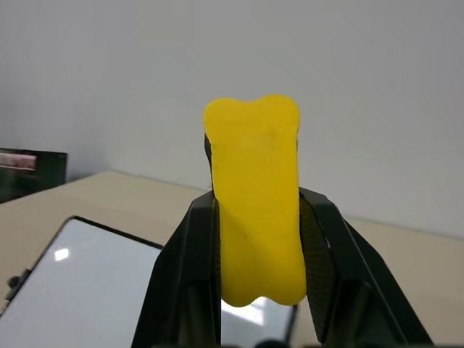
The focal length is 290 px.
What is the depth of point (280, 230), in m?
0.082
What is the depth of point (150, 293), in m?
0.061
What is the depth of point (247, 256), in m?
0.080
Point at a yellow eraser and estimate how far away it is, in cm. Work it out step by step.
Pixel: (251, 134)
Opposite edges: (250, 101), (258, 296)
Size in pixels = √((258 − 250)² + (296 − 101)²) = 195 px
True size ≈ 6.0 cm
Depth = focal length × true size / size in pixels = 290 × 6.0 / 195 = 8.9 cm
